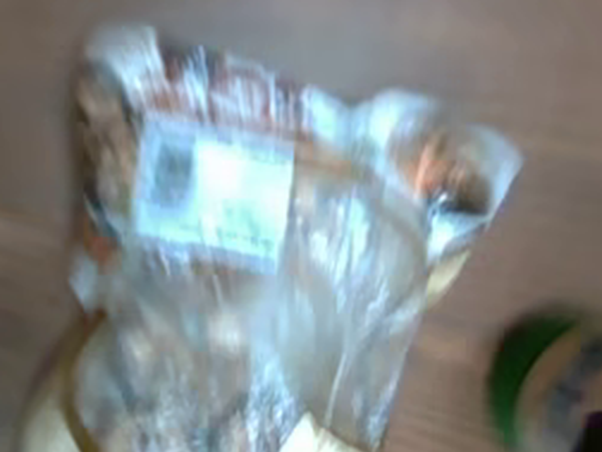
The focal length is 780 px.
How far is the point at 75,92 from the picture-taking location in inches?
10.77

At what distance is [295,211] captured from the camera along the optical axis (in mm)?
252

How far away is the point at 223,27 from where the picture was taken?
11.24 inches

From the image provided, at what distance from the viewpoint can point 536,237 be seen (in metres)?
0.329

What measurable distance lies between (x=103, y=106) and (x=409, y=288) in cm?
12.6

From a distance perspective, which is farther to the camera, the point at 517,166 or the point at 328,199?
the point at 517,166

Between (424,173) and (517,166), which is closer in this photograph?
(424,173)

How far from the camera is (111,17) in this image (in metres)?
0.274

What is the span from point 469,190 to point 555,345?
0.214 ft

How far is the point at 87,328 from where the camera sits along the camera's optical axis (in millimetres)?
276

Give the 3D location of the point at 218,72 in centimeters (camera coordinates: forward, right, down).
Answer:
(26.7, -2.9, -5.3)

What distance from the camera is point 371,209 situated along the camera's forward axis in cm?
26.5

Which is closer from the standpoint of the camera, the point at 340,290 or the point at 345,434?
the point at 340,290

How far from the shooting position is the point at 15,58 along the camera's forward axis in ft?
0.875

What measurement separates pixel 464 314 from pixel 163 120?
5.79 inches

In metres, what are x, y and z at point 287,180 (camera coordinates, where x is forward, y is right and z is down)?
(0.255, -0.005, -0.015)

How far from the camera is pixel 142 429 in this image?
26.2cm

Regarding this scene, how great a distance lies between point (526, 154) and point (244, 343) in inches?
5.65

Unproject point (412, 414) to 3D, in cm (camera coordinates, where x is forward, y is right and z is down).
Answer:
(32.3, 4.3, 7.5)

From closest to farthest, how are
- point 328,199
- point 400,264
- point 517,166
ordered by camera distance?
point 328,199, point 400,264, point 517,166

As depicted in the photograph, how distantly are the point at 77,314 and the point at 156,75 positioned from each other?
0.307 ft

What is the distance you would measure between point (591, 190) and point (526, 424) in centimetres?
9.9

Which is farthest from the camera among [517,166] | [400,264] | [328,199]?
[517,166]
